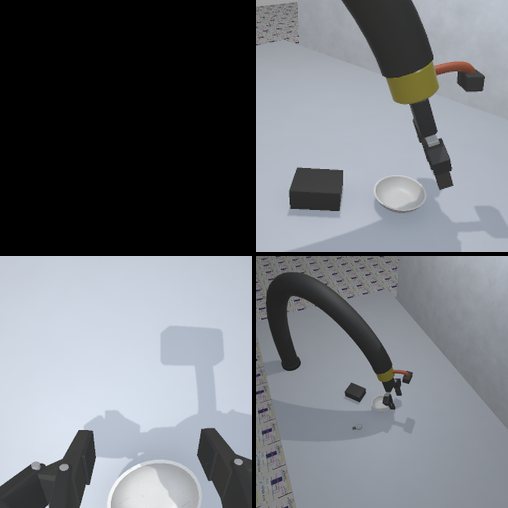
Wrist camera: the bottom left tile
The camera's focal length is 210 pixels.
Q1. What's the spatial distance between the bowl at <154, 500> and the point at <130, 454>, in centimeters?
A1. Around 5.3 cm.

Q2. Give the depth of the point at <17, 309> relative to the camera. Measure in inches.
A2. Around 7.5 in.

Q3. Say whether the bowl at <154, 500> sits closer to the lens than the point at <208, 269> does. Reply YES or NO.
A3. YES.

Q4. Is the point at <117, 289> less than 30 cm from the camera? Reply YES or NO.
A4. YES.

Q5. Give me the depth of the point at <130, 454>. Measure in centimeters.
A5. Around 18.3 cm.

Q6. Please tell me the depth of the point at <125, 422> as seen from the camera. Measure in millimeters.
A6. Around 186 mm.

